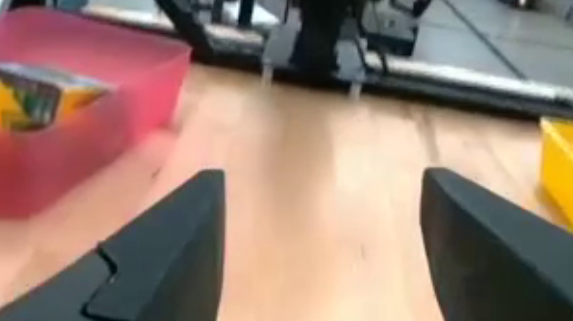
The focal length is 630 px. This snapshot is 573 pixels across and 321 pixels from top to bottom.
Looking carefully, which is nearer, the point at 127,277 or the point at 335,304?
the point at 127,277

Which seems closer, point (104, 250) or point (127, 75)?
point (104, 250)

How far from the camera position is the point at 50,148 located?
40.0 cm

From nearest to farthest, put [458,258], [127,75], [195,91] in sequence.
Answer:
[458,258]
[127,75]
[195,91]

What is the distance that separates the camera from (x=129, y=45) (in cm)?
60.0

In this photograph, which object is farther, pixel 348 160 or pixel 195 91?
pixel 195 91

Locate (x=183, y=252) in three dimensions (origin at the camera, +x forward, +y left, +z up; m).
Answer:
(0.075, 0.012, -0.011)

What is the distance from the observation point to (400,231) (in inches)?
19.20

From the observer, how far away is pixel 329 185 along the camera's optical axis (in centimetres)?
53.5

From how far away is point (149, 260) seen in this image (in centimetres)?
7.2

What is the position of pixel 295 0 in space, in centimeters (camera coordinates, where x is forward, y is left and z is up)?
(73.5, -1.0, 19.2)

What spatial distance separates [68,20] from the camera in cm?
61.0

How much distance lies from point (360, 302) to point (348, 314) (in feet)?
0.049

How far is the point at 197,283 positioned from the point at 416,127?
0.632 m

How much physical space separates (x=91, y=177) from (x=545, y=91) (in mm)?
628

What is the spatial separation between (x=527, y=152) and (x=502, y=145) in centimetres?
2.7

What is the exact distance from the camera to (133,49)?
0.600 m

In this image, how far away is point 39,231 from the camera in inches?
15.96

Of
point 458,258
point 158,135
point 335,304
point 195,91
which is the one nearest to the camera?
point 458,258

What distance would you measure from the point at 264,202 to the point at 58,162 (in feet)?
0.514

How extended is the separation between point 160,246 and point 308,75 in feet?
2.224

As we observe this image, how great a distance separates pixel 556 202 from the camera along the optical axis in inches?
22.65

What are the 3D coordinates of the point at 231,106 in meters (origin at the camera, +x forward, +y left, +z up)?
(0.657, 0.058, 0.058)
